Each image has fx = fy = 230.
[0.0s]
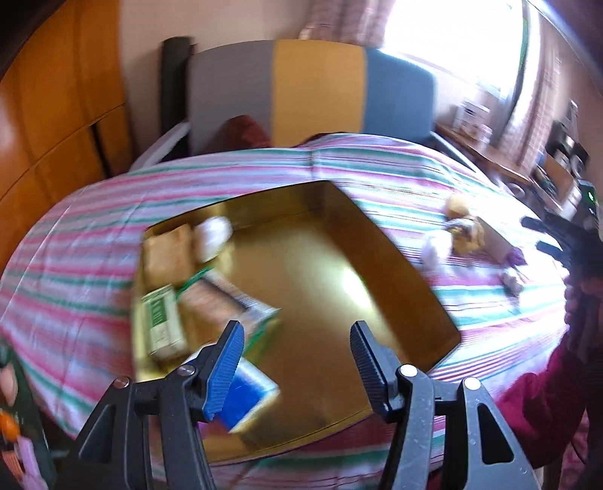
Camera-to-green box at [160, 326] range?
Roughly 0.189 m.
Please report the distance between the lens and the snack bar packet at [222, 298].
Roughly 0.215 m.
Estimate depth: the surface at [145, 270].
Roughly 0.227 m.
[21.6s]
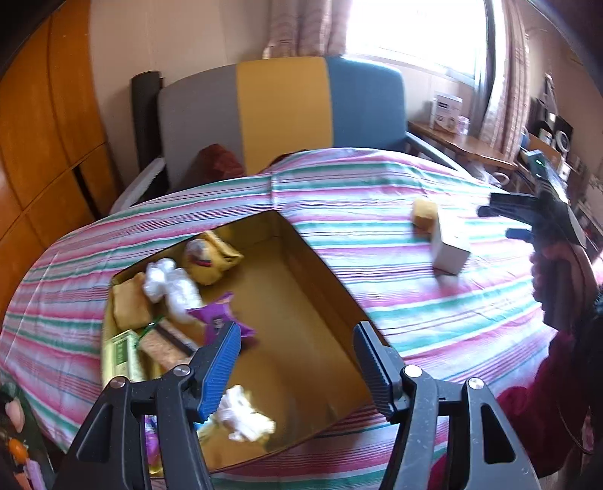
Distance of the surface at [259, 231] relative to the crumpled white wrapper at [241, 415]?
Roughly 0.245 m.
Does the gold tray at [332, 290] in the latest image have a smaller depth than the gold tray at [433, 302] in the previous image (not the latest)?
No.
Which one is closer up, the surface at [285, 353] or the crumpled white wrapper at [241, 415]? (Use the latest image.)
The crumpled white wrapper at [241, 415].
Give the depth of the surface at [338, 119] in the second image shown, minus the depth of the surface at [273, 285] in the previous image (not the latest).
0.556 m.
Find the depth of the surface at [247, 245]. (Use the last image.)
Roughly 0.340 m.
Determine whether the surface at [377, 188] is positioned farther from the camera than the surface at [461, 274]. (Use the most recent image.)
Yes.
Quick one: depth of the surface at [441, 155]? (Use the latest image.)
Roughly 0.719 m.
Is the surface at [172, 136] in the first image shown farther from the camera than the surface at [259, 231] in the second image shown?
Yes.
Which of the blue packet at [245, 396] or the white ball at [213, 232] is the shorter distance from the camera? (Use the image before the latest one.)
The blue packet.
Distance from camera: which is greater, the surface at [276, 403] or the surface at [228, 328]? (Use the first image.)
The surface at [276, 403].
